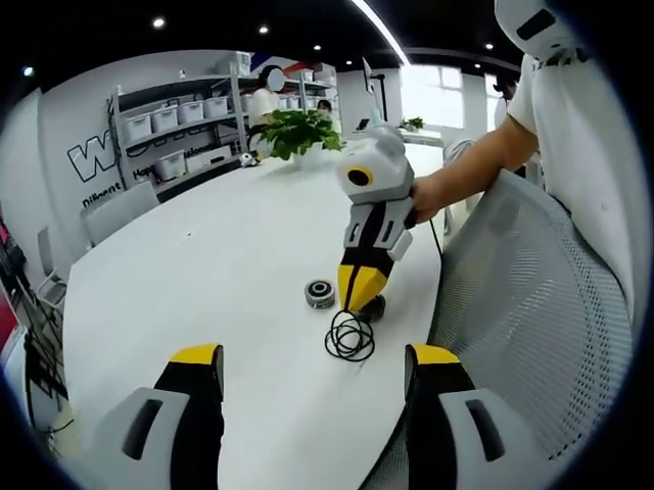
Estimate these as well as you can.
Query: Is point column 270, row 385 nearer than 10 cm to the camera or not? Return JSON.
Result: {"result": false}
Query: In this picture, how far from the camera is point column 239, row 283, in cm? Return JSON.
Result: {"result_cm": 34.5}
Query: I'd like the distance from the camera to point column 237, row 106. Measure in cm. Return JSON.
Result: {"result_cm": 202.3}
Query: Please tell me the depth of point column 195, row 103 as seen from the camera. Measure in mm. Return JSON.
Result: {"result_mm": 1572}
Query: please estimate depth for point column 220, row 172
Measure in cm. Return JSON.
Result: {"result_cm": 231.8}
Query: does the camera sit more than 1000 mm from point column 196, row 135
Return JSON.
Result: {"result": true}
